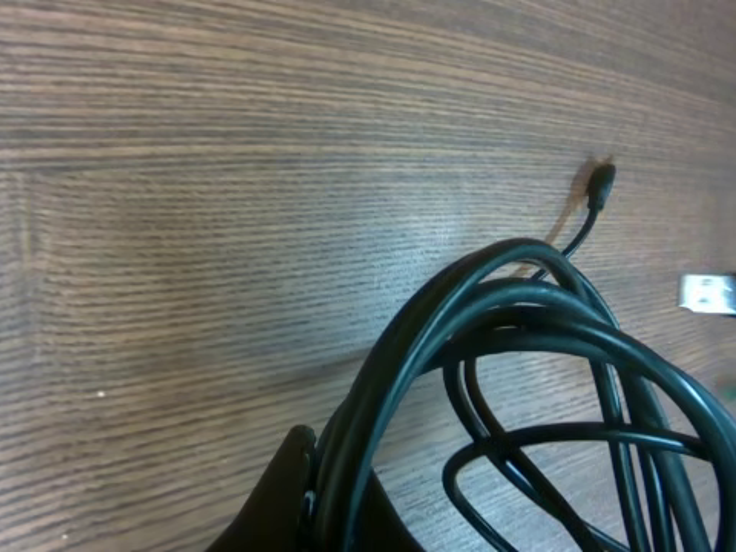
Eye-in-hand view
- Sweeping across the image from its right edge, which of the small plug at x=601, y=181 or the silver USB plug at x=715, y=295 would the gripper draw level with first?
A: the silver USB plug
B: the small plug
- A
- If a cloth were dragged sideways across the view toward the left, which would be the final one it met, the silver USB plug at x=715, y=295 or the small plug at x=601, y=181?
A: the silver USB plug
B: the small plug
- B
